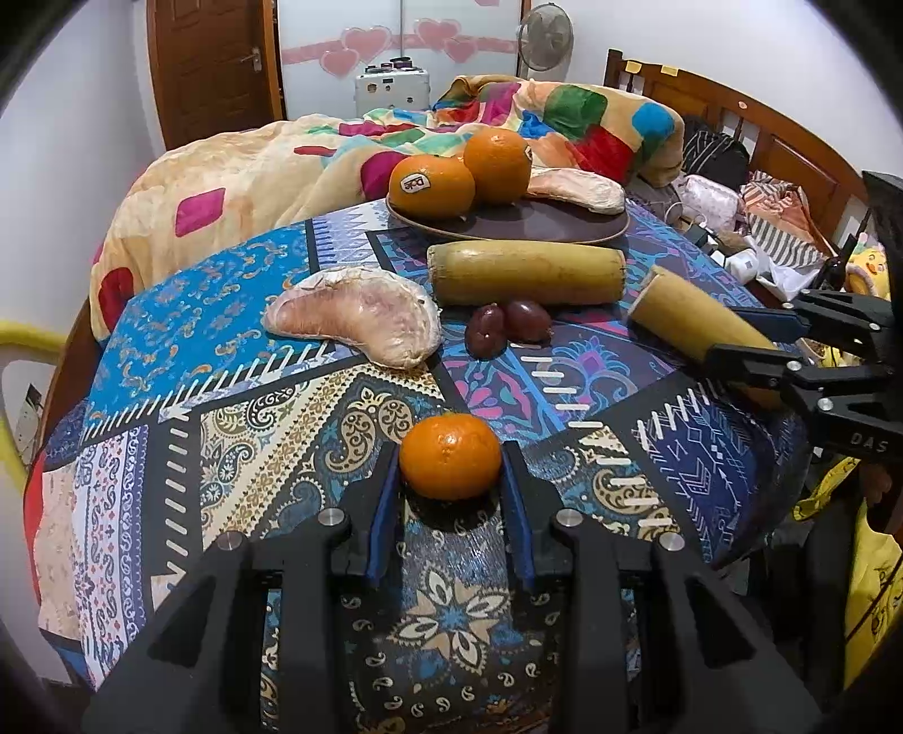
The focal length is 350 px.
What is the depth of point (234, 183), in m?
0.415
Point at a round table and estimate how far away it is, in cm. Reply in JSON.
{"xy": [226, 429], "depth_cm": 13.6}
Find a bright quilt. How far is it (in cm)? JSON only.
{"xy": [270, 163], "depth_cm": 44.3}
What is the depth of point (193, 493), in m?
0.113
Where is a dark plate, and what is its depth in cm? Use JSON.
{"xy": [542, 226], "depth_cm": 24.5}
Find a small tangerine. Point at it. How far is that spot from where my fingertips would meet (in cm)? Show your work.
Where the fingertips would meet: at (452, 454), depth ≈ 13.1 cm
Small tangerine: at (450, 455), depth ≈ 10.3 cm
Ahead = object depth - fingertip depth = 10.3 - 13.1 = -2.8 cm
Right of the fingertips ≈ 0.0 cm
Down from the fingertips ≈ -0.7 cm
Total distance = √(ahead² + right² + down²) = √((-2.8)² + 0.0² + (-0.7)²) = 2.9 cm
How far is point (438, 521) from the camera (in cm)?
11.2
